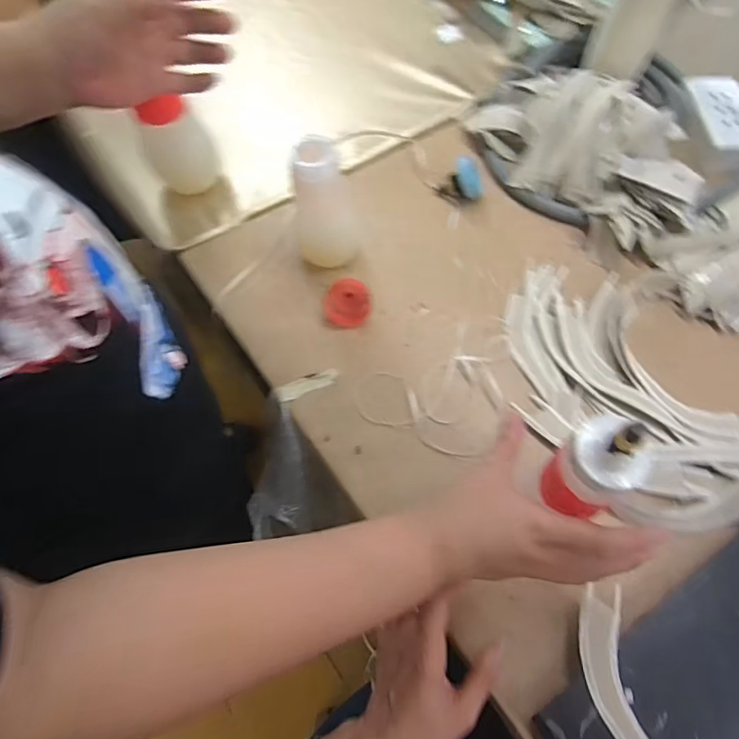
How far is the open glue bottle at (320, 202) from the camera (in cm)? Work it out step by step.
Opposite edges: (311, 135), (334, 270)
True size: about 13.0 cm
Apparent size = sqrt((334 - 311)^2 + (270 - 135)^2) = 137 px
Focal length: about 510 px
Distance = focal length * true size / apparent size = 510 * 13.0 / 137 = 48.4 cm
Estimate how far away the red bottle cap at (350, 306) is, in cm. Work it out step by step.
Opposite edges: (347, 277), (347, 329)
True size: about 5.2 cm
Apparent size = 329 - 277 = 52 px
Distance = focal length * true size / apparent size = 510 * 5.2 / 52 = 51.0 cm
